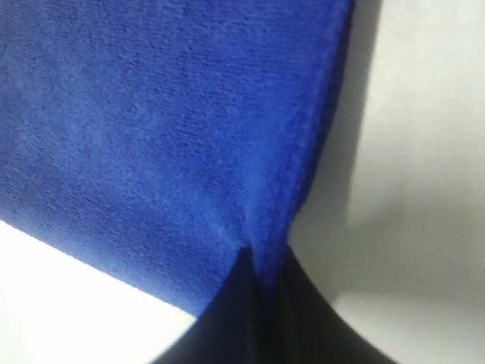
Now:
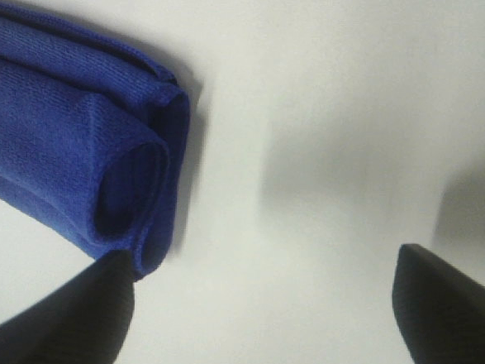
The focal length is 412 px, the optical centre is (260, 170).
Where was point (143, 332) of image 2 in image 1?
[141, 354]
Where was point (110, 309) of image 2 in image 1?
on the gripper
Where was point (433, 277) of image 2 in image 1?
on the gripper
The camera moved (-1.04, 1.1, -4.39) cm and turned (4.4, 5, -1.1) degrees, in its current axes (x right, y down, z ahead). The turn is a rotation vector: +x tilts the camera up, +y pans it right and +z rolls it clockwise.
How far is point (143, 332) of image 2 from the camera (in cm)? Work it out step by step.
Match in image 1: (141, 354)
Lens distortion: small
Corrected for the turn = (141, 354) rotated by (-4.4, -5, 1.1) degrees = (91, 397)
Disparity in y = 397 - 332 = 65 px
Pixels from centre = 397 - 170 = 227 px
Depth = (focal length * move down - pixels from centre * move ahead) / disparity = (412 * 1.1 - 227 * (-4.39)) / 65 = (453.2 - (-996.53)) / 65 = 1449.73 / 65 = 22.3 cm
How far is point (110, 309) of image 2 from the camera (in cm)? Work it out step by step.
Match in image 1: it moves with the camera, so can't triangulate
Depth by eye: about 10.4 cm
